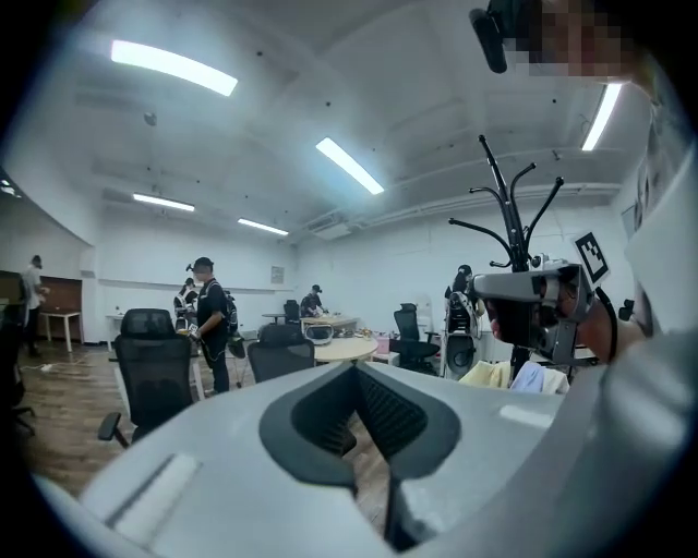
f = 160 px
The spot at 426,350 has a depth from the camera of 219.4 cm.
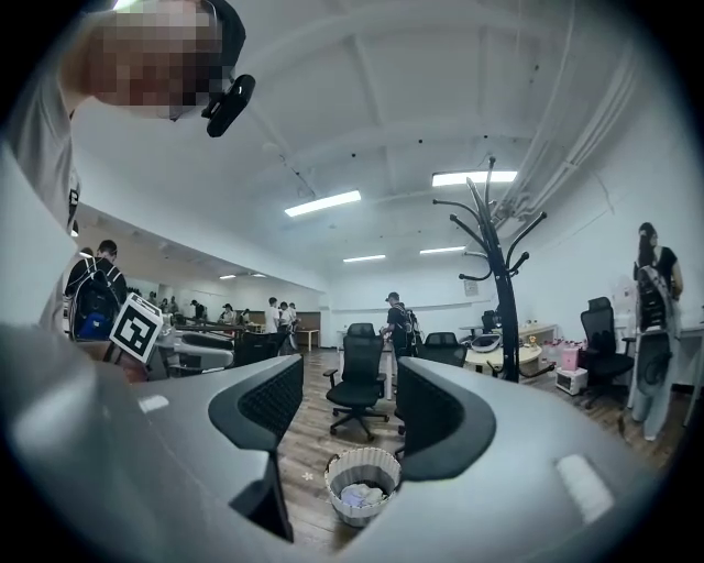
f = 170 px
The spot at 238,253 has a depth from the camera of 265.1 cm.
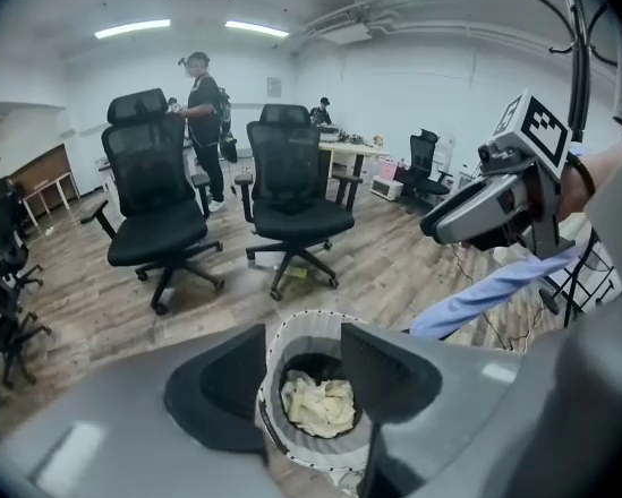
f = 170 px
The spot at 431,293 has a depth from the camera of 108.3 cm.
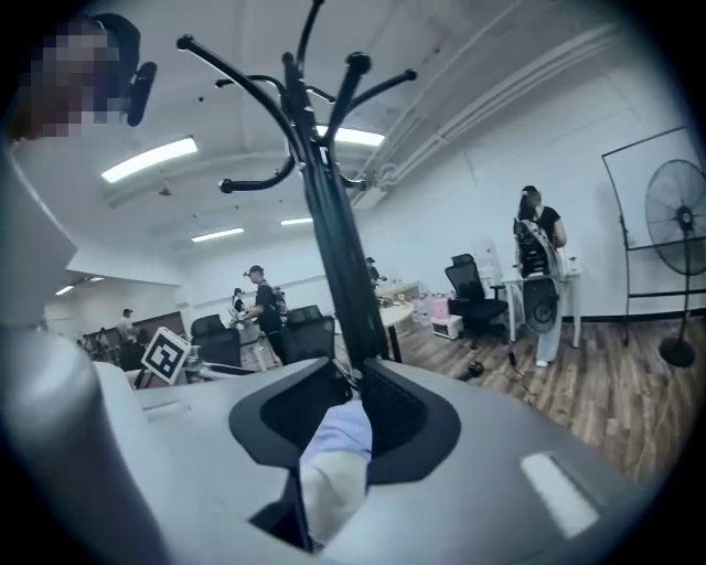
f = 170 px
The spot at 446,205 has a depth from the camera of 239.2 cm.
